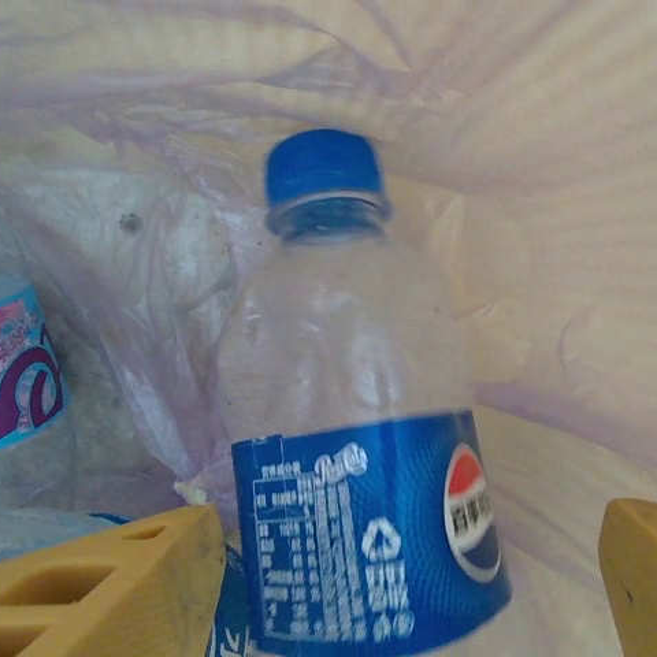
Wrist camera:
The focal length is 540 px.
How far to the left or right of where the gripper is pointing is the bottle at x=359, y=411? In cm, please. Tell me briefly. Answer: Something like 1.0 cm left.
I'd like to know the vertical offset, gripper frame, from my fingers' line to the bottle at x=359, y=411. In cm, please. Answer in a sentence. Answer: You need 1.4 cm up.
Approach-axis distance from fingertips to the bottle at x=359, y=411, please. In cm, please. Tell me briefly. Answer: Looks like 1.5 cm.
